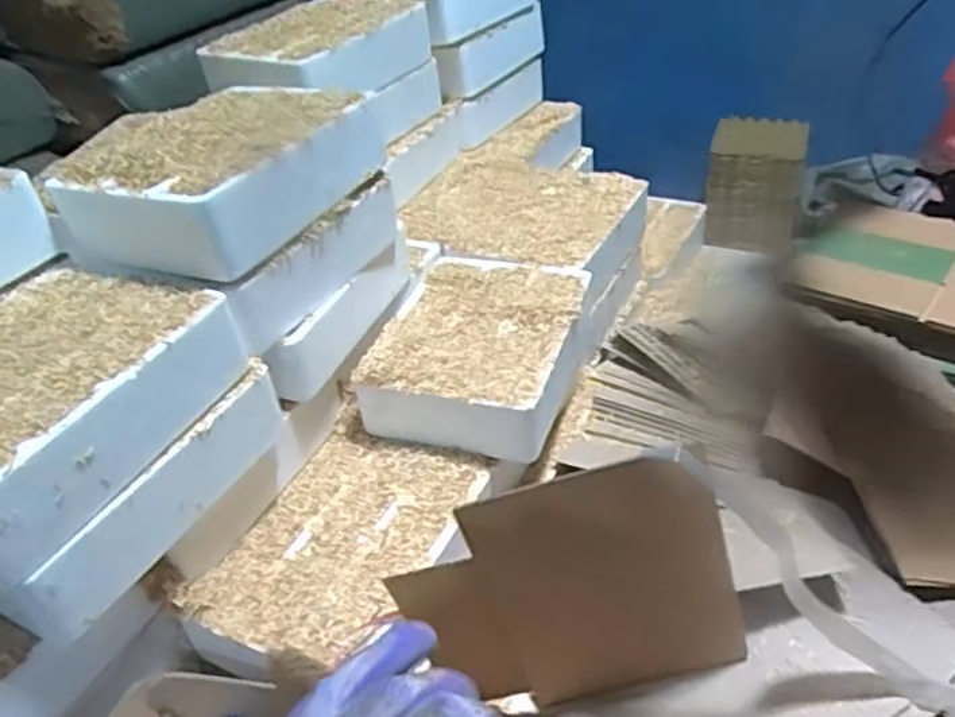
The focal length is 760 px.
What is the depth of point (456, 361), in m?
0.769
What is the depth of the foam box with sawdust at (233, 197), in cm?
67.7
